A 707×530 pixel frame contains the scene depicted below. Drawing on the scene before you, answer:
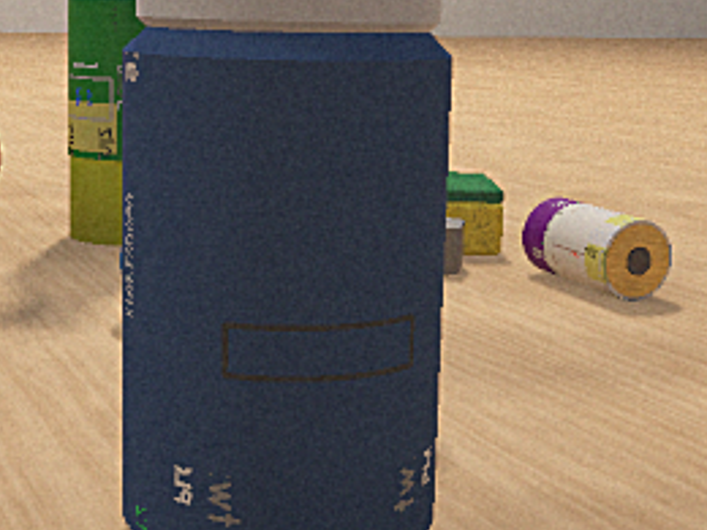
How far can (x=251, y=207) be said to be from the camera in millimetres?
248

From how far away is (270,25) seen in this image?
0.801ft

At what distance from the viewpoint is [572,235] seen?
1.795ft

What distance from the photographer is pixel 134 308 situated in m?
0.268

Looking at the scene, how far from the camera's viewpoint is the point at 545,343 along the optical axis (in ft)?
1.529

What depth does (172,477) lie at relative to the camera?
0.868 ft

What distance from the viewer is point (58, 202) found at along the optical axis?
73.6 cm

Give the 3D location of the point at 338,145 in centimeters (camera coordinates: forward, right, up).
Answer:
(24.7, -0.3, 2.2)

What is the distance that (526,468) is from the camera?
34.2 cm

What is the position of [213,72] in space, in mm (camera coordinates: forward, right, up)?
(245, -26, 36)

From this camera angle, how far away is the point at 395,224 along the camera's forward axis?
0.257 m

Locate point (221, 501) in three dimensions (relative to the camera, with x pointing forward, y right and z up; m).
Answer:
(0.260, -0.026, -0.046)

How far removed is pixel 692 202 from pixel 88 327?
0.455 metres
